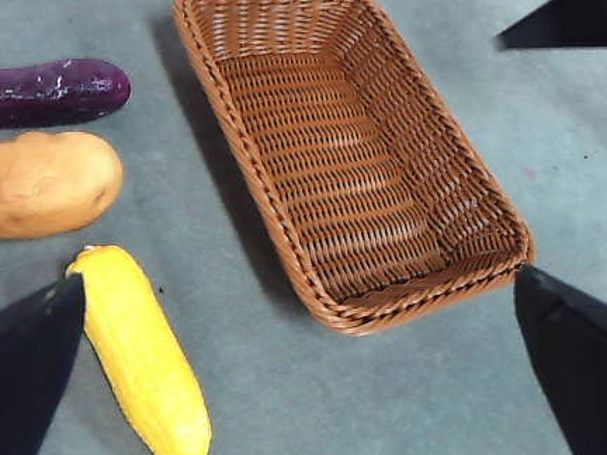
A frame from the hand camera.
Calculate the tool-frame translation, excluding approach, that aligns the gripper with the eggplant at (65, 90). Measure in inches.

Aligning the claw with the eggplant at (65, 90) in the gripper frame takes 6.2 inches to the left and 1.3 inches down.

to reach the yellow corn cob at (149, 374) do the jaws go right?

No

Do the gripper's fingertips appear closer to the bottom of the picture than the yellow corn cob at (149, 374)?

No.

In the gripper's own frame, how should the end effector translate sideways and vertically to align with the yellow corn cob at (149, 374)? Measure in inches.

Move the gripper 3.1 inches to the left and 5.9 inches down.

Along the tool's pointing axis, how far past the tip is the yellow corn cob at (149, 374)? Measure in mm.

Still 159 millimeters.

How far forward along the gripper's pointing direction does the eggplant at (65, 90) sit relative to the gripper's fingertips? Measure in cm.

Around 30.2 centimeters forward.

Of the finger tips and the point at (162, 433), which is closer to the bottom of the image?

The point at (162, 433) is nearer the bottom of the image than the finger tips.

